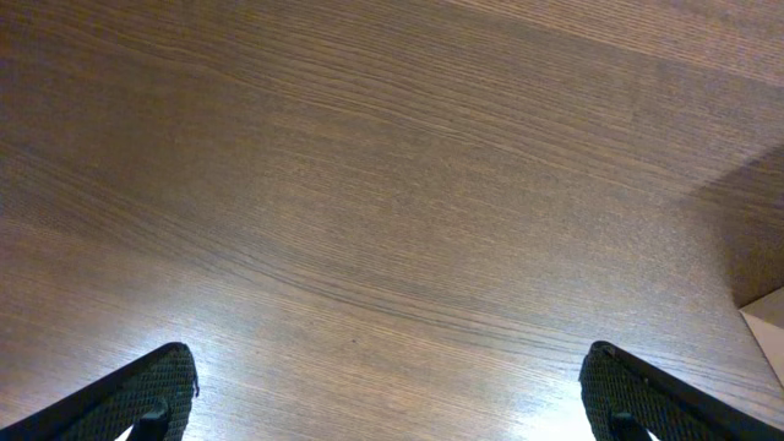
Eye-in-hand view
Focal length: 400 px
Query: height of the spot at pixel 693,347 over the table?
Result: 0.0 cm
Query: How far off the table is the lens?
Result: 34.4 cm
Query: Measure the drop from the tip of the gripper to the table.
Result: 25.4 cm
